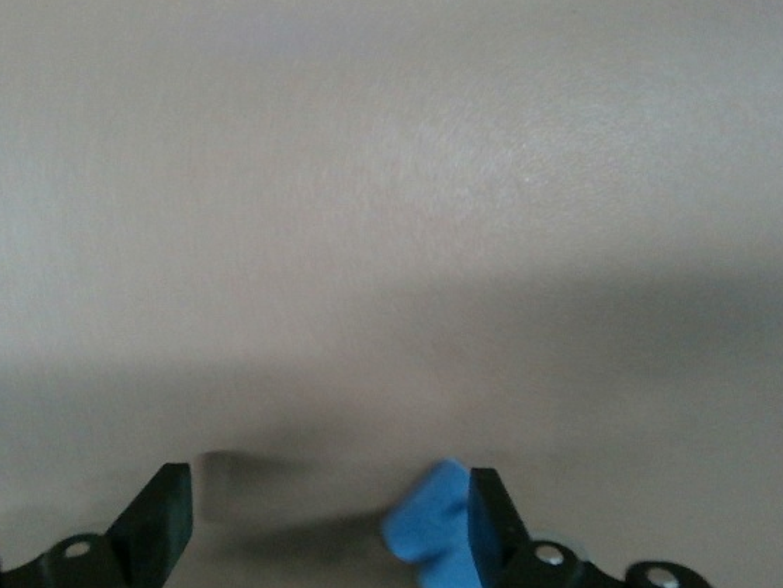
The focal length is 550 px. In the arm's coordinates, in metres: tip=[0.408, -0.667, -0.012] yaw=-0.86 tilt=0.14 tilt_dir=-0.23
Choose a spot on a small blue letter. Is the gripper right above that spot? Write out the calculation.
Small blue letter: pixel (430, 533)
Where the gripper would land: (330, 500)
Offset right in the picture ≈ 0.028 m
Offset up in the picture ≈ -0.007 m
Picture right, in the arm's axes = (cos(yaw), sin(yaw)) = (cos(-0.86), sin(-0.86)) = (0.652, -0.758)
Picture up, in the arm's axes = (-sin(yaw), cos(yaw)) = (0.758, 0.652)
Move = offset right * picture right + offset up * picture up = 0.028 * (0.652, -0.758) + (-0.007) * (0.758, 0.652) = (0.013, -0.026) m
New position = tip + move = (0.408, -0.667) + (0.013, -0.026) = (0.421, -0.693) m
Length of the move = sqrt(0.013^2 + (-0.026)^2) = 0.029 m
Lined up (within 0.02 m)? 0.029 >= 0.02, so no
